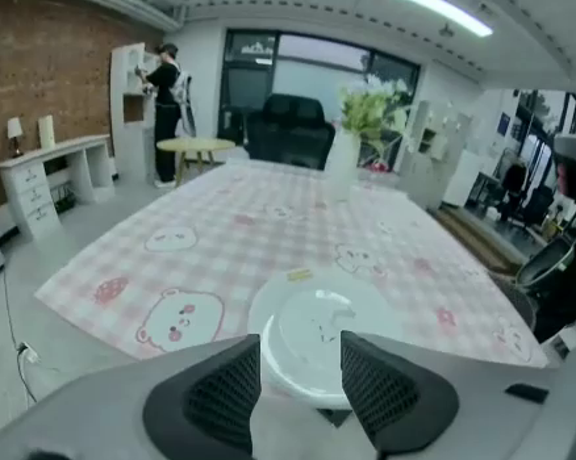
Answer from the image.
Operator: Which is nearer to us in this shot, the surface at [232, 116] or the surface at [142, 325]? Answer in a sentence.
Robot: Weighing the surface at [232, 116] against the surface at [142, 325] for camera distance, the nearer is the surface at [142, 325].
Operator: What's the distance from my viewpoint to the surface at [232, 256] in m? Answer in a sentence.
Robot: The estimated depth of the surface at [232, 256] from the camera is 0.276m.
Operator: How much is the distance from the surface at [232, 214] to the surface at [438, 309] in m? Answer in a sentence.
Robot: The straight-line distance between the surface at [232, 214] and the surface at [438, 309] is 0.388m.
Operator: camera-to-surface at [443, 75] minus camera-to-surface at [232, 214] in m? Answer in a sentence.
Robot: The depth gap between the surface at [232, 214] and the farther surface at [443, 75] is 2.142m.
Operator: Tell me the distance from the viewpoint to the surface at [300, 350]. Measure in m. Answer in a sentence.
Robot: The surface at [300, 350] sits 0.166m from the camera.
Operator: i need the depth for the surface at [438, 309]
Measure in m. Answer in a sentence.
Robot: The photo places the surface at [438, 309] at a depth of 0.231m.
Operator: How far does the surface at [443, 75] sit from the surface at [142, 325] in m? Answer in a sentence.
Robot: A string stretched from the surface at [142, 325] to the surface at [443, 75] would measure 4.801m.
